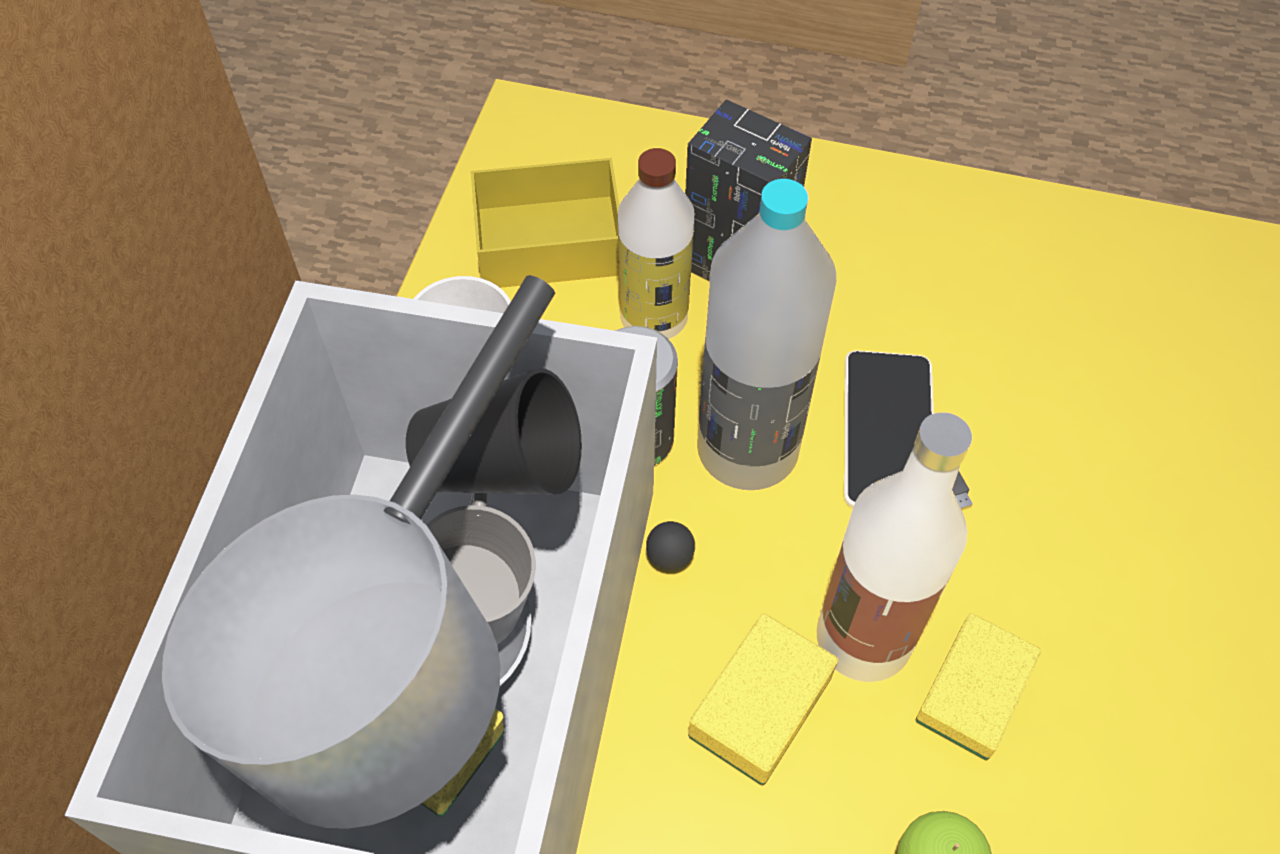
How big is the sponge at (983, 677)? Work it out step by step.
Physical size: about 9.5 cm
Edges: (952, 741), (1007, 631)
Apparent size = sqrt((1007 - 952)^2 + (741 - 631)^2) = 123 px
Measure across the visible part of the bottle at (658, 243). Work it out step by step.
Physical size: about 6.1 cm
Edges: (618, 243), (692, 243)
Apparent size = 692 - 618 = 74 px
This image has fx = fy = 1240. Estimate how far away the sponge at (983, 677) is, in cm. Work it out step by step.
Distance = focal length * physical size / apparent size = 1240 * 9.5 / 123 = 95.8 cm
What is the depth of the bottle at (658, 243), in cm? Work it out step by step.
Distance = focal length * physical size / apparent size = 1240 * 6.1 / 74 = 102.2 cm
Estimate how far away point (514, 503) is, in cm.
103.2
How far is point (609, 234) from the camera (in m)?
1.186
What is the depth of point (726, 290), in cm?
85.1
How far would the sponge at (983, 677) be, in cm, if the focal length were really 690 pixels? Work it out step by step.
Distance = focal length * physical size / apparent size = 690 * 9.5 / 123 = 53.3 cm
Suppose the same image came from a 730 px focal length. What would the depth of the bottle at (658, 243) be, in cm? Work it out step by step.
Distance = focal length * physical size / apparent size = 730 * 6.1 / 74 = 60.2 cm
